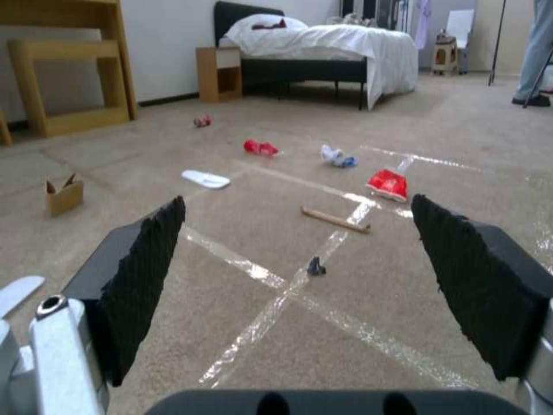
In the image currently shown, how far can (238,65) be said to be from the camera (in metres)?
3.26

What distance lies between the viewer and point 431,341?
579 mm

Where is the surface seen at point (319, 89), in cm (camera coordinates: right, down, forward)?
(56.0, -121.0, 380.8)

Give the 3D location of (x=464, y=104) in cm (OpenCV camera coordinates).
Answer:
(186.9, -78.0, 280.1)

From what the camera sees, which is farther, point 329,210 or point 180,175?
point 180,175

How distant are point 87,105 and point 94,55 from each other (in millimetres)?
516

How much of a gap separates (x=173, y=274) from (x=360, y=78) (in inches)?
93.30

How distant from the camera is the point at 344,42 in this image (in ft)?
8.53

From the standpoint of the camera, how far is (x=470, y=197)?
1.11 m

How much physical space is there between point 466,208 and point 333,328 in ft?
2.47

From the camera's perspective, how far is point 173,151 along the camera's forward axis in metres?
1.67

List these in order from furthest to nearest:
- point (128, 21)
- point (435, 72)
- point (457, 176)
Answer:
1. point (435, 72)
2. point (128, 21)
3. point (457, 176)

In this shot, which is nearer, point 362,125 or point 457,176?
point 457,176

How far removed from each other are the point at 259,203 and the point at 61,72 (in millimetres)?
2307

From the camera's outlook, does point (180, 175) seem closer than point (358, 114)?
Yes

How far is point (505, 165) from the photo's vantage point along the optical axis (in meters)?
1.41

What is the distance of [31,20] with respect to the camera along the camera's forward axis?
208.6 centimetres

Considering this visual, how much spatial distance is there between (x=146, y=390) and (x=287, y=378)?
25.8 centimetres

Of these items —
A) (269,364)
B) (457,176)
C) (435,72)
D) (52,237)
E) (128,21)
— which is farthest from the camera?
(435,72)

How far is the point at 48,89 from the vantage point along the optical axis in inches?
89.90

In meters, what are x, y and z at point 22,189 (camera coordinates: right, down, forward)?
(-1.155, -0.058, 1.249)

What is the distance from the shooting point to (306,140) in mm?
1806

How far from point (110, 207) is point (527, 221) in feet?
4.99
